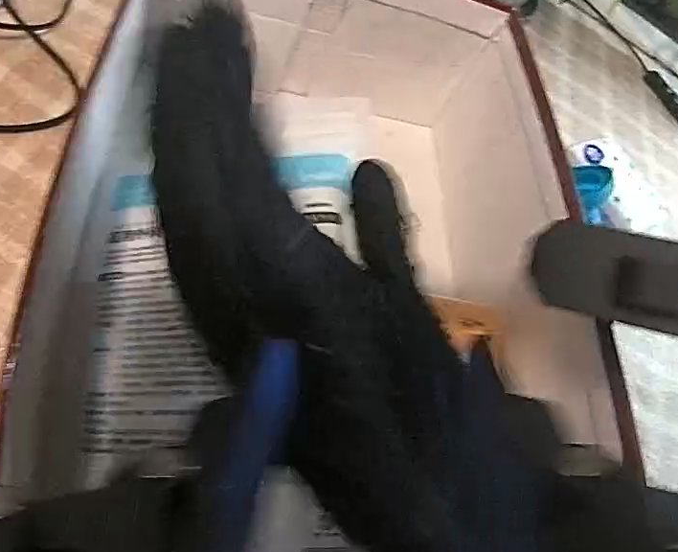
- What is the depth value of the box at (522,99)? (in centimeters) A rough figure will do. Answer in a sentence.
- The estimated depth of the box at (522,99) from the camera is 26 cm.
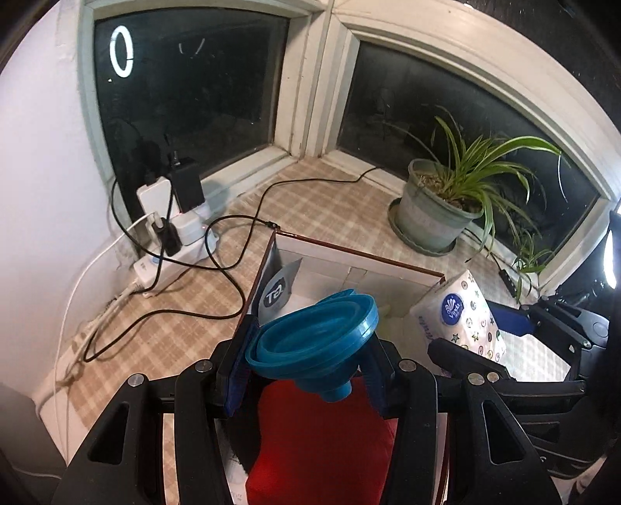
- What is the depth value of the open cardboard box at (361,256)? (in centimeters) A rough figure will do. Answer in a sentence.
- The estimated depth of the open cardboard box at (361,256) from the camera is 23 cm.
